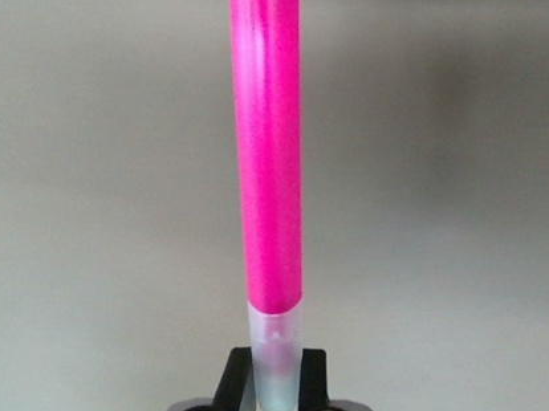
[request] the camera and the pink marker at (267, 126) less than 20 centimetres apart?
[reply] Yes
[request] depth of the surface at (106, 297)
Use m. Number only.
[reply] 0.401
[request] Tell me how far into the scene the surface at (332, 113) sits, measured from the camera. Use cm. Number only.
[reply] 25.4
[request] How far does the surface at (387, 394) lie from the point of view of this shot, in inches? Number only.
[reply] 14.8
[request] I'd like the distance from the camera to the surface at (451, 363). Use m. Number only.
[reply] 0.338
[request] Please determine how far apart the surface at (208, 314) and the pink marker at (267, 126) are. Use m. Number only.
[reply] 0.289
